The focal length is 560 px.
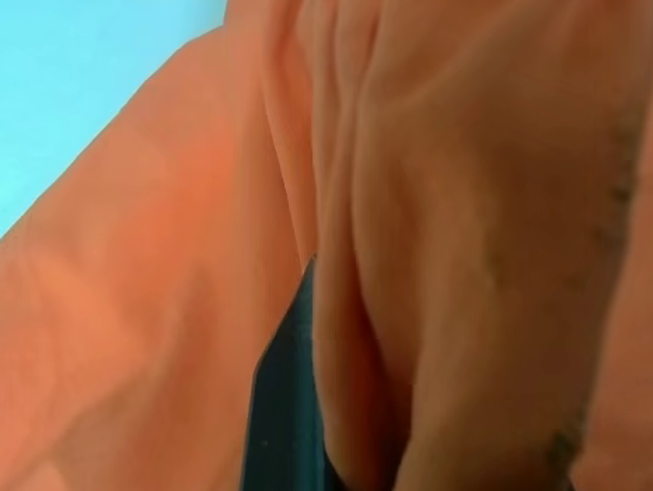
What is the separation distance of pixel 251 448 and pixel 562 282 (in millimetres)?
64

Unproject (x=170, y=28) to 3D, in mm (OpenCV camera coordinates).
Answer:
(-63, -87, 218)

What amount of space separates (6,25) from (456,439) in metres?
0.26

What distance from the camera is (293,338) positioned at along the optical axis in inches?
2.92

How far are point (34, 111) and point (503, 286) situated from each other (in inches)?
8.13

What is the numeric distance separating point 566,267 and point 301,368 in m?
0.06

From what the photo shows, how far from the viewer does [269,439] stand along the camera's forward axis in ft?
0.23

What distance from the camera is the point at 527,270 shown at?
101mm

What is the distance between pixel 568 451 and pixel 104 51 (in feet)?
0.73

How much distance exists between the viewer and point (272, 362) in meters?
0.07

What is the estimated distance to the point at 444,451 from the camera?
0.08m

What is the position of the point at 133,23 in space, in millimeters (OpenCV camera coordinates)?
(-80, -93, 224)

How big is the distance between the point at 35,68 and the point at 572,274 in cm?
22.7

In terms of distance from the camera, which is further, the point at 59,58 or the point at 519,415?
the point at 59,58

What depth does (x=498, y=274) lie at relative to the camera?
0.326ft

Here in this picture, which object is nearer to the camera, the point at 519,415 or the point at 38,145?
the point at 519,415

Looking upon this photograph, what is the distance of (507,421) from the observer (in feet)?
0.27

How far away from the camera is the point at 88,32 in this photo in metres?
0.23

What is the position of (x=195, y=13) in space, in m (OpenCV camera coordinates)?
(-0.052, -0.093, 0.217)

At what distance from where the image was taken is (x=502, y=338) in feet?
0.31
